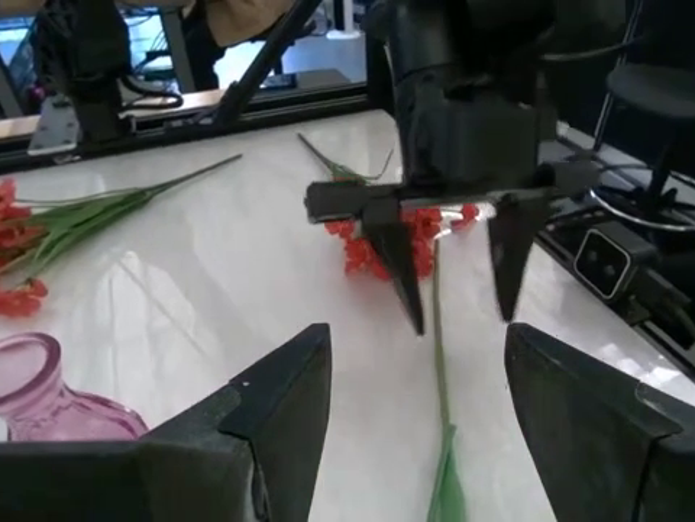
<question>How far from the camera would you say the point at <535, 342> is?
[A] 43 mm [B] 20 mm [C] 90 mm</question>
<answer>[C]</answer>
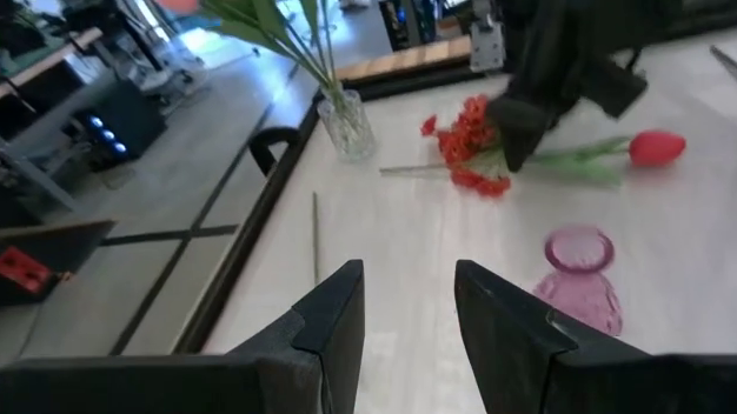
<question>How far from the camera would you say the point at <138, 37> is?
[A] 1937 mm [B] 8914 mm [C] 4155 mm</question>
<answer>[C]</answer>
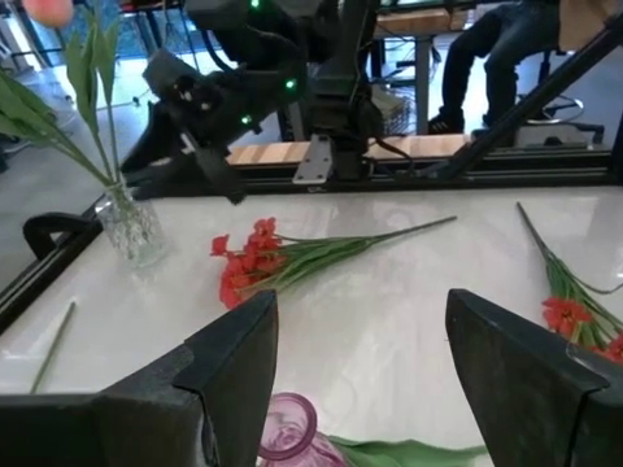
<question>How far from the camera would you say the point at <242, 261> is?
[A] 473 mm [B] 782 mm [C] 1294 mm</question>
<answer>[A]</answer>
